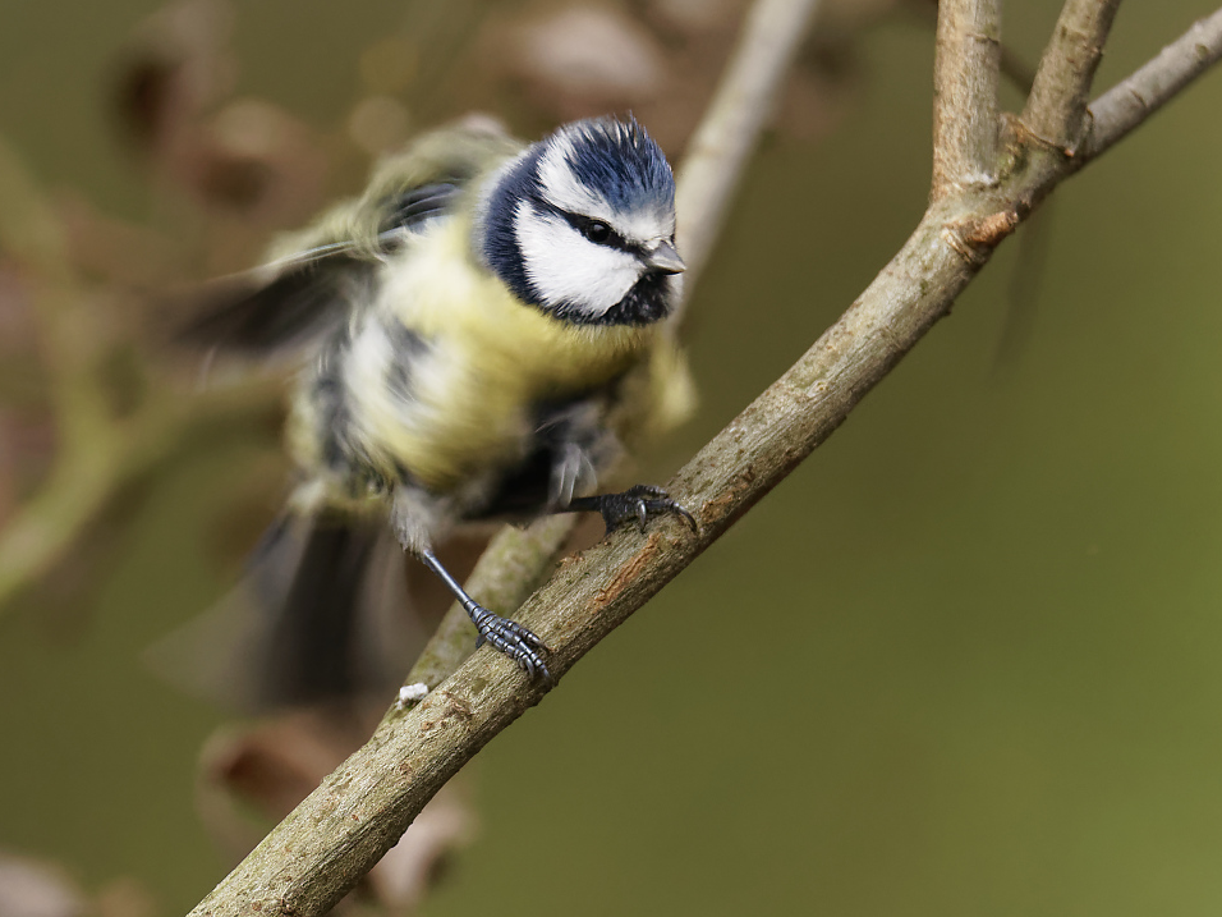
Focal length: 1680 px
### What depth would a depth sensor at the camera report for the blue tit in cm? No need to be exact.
25

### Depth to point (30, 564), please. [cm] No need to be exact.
32

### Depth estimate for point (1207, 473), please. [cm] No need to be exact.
35

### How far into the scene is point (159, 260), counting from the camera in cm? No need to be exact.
33

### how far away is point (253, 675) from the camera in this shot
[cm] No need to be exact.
29

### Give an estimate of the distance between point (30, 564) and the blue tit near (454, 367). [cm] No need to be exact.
11

